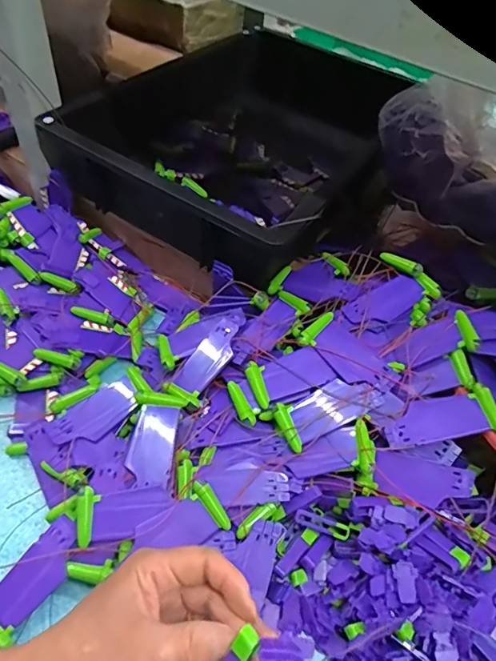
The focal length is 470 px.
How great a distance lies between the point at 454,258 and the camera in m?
0.48

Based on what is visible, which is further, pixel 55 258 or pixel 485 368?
pixel 55 258

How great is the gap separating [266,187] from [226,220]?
0.19 meters

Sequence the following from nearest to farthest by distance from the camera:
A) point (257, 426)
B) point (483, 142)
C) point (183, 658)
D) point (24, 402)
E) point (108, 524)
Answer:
point (183, 658) → point (108, 524) → point (257, 426) → point (24, 402) → point (483, 142)

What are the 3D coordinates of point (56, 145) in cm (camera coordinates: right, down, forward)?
(-20.8, -20.1, 51.3)

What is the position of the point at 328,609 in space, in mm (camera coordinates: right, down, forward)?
(60, 208, 352)

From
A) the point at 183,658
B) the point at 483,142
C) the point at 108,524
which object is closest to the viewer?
the point at 183,658

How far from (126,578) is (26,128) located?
1.566ft

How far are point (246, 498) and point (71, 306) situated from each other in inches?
10.81

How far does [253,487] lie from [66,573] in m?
0.15

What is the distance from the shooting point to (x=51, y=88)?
49.8 cm

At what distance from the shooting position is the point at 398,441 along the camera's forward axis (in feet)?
1.26

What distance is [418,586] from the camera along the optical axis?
35.0 centimetres

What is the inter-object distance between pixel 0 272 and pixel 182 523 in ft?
1.19

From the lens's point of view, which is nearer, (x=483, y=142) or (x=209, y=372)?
(x=209, y=372)

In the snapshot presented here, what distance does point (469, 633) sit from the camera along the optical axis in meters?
0.34

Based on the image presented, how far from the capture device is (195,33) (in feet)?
2.96

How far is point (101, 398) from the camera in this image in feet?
1.37

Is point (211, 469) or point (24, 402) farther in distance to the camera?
point (24, 402)

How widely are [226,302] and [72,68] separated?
45.0cm

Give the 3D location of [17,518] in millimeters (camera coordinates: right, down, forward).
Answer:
(-191, 155, 391)

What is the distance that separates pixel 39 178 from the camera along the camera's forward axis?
1.923 feet

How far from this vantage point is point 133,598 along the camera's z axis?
0.869ft
